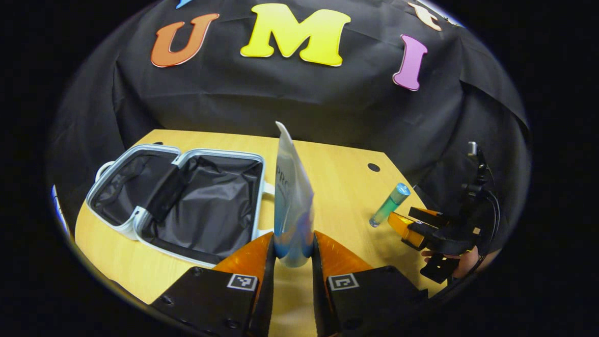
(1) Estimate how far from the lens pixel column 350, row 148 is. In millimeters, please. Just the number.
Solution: 674
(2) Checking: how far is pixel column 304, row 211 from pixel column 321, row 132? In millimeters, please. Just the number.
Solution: 576
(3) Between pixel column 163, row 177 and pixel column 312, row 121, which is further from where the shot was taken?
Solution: pixel column 312, row 121
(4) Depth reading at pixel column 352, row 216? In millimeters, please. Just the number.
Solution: 376
